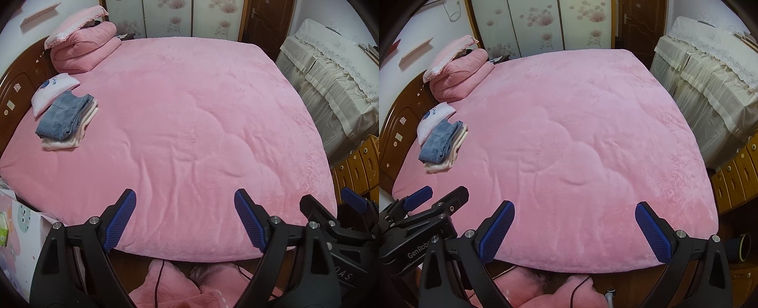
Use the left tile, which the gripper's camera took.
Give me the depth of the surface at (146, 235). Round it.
37 cm
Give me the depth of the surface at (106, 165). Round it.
49 cm
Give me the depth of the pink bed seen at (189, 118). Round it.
61 cm
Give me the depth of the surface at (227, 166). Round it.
49 cm
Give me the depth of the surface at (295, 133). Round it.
60 cm
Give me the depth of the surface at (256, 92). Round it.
75 cm
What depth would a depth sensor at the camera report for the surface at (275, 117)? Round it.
64 cm
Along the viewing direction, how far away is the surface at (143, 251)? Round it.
35 cm
